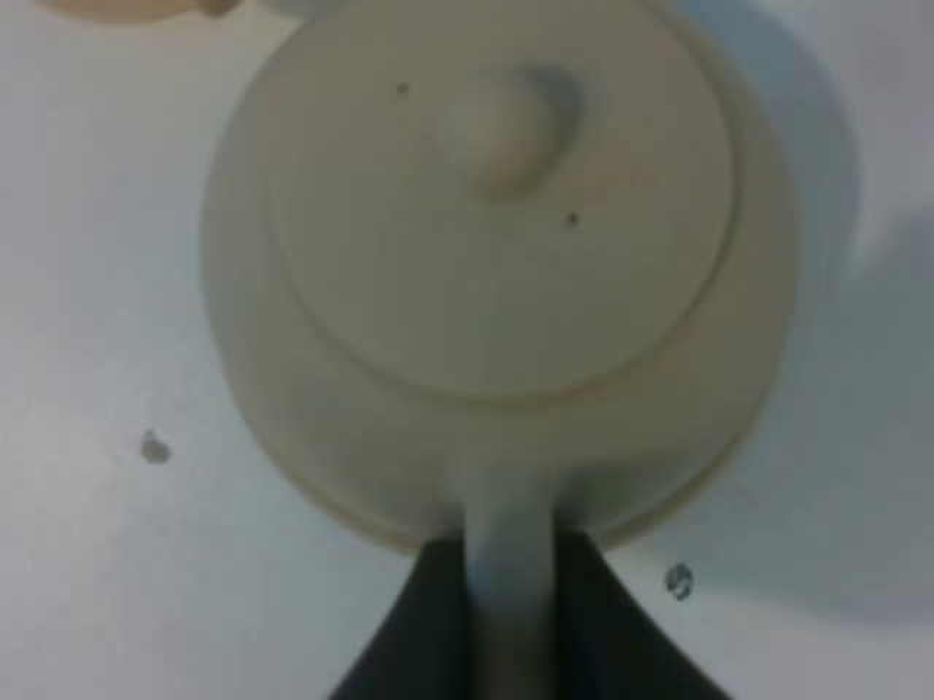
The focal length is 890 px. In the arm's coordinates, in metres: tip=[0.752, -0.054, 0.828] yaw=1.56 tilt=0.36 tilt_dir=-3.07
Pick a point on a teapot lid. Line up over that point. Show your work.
Teapot lid: pixel (440, 255)
Where the gripper would land: (480, 481)
Error right in the picture: about -0.008 m
Error up in the picture: about 0.045 m
Picture right, in the arm's axes = (cos(yaw), sin(yaw)) = (cos(1.56), sin(1.56)) = (0.011, 1.000)
Picture up, in the arm's axes = (-sin(yaw), cos(yaw)) = (-1.000, 0.011)
Move = error right * picture right + error up * picture up = -0.008 * (0.011, 1.000) + 0.045 * (-1.000, 0.011) = (-0.045, -0.008) m
Goal = tip + move = (0.752, -0.054) + (-0.045, -0.008) = (0.707, -0.062) m
Distance to move = sqrt((-0.045)^2 + (-0.008)^2) = 0.046 m
Lined up already (within 0.02 m)? 0.046 >= 0.02, so no
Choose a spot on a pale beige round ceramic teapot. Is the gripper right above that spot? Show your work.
Pale beige round ceramic teapot: pixel (501, 222)
Where the gripper would land: (480, 481)
Error right in the picture: about 0.001 m
Error up in the picture: about 0.050 m
Picture right, in the arm's axes = (cos(yaw), sin(yaw)) = (cos(1.56), sin(1.56)) = (0.011, 1.000)
Picture up, in the arm's axes = (-sin(yaw), cos(yaw)) = (-1.000, 0.011)
Move = error right * picture right + error up * picture up = 0.001 * (0.011, 1.000) + 0.050 * (-1.000, 0.011) = (-0.050, 0.002) m
Goal = tip + move = (0.752, -0.054) + (-0.050, 0.002) = (0.702, -0.052) m
Distance to move = sqrt((-0.050)^2 + 0.002^2) = 0.050 m
Lined up (within 0.02 m)? 0.050 >= 0.02, so no
